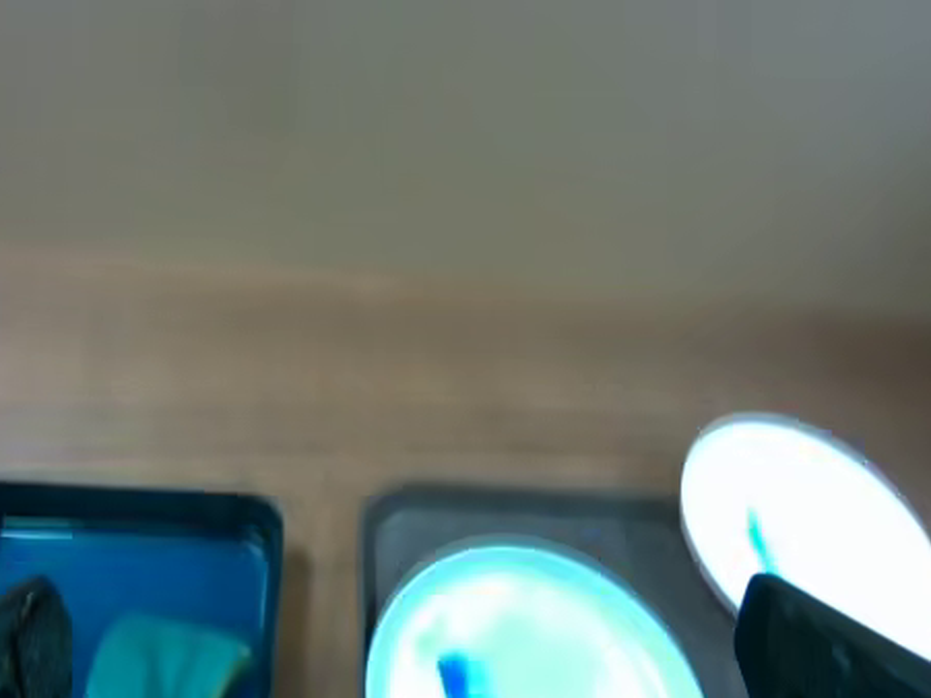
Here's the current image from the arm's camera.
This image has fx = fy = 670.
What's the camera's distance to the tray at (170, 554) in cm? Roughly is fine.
40 centimeters
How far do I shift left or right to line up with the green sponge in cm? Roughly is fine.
left 11 centimeters
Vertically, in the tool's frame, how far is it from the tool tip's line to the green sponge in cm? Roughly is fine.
down 20 centimeters
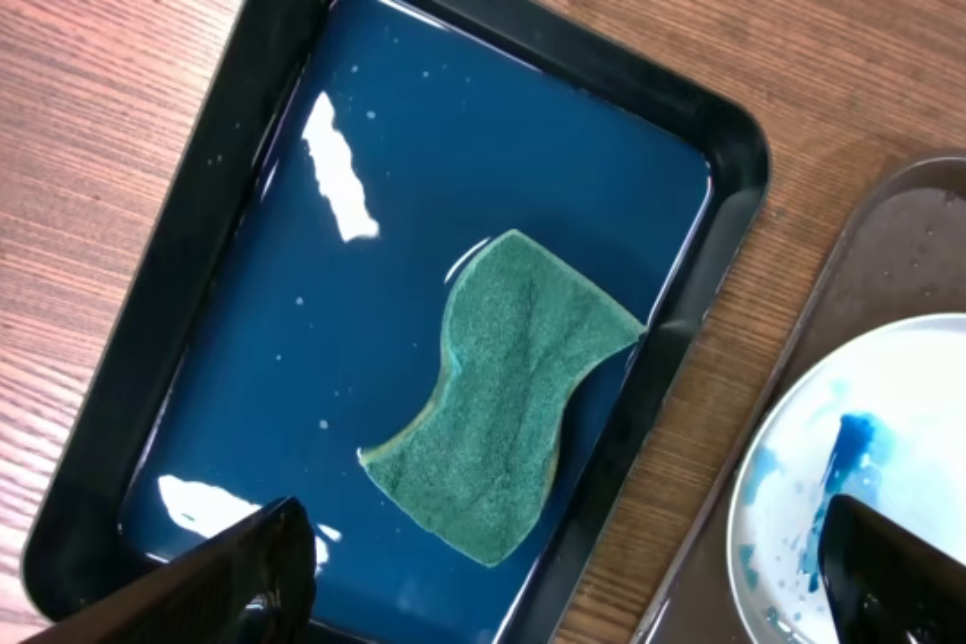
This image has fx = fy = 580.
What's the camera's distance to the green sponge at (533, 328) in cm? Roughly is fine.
22 centimeters
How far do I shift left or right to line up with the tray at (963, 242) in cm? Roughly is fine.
right 18 centimeters
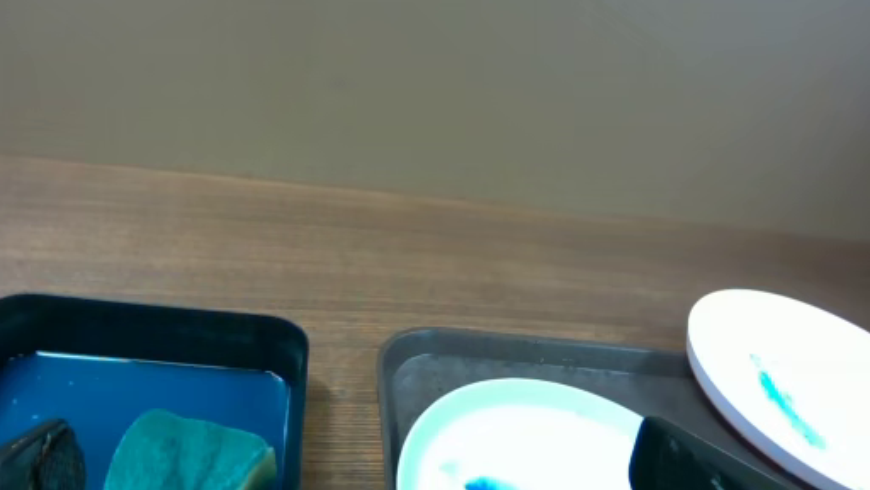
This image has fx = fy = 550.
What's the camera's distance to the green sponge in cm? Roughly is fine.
25 centimeters
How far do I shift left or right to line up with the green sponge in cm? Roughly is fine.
left 7 centimeters
